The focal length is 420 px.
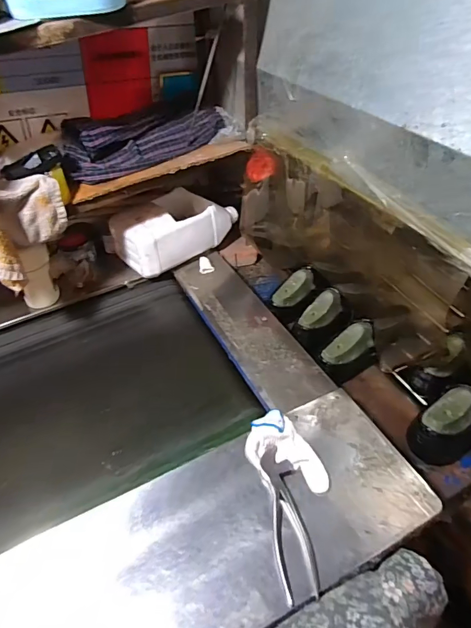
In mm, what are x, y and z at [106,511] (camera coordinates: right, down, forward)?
(-189, 282, 625)

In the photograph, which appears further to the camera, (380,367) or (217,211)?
(217,211)

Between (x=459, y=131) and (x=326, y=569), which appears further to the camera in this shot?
(x=326, y=569)

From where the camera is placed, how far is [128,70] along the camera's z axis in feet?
2.929

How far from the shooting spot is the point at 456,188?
535 millimetres

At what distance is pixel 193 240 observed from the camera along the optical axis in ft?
3.277

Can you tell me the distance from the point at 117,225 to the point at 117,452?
508 millimetres

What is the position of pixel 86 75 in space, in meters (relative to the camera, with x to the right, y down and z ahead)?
(-0.328, -0.525, 0.854)

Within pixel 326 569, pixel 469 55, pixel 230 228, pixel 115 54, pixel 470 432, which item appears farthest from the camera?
pixel 230 228

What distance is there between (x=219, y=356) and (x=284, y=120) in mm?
473

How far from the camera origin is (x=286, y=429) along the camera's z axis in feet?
2.287

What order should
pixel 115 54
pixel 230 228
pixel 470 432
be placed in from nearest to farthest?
pixel 470 432 < pixel 115 54 < pixel 230 228

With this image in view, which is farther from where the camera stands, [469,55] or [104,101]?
[104,101]

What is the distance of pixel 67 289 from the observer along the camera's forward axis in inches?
38.08

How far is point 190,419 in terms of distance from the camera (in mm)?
739

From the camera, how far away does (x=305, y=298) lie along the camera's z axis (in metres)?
0.941

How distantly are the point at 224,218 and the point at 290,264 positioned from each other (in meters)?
0.204

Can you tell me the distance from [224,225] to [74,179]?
1.290 ft

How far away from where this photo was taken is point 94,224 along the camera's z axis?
3.529 ft

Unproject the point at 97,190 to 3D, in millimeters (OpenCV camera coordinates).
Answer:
(-268, -240, 773)

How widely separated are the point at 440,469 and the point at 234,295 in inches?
19.55

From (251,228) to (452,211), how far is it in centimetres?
53.0

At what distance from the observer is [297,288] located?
3.032 feet
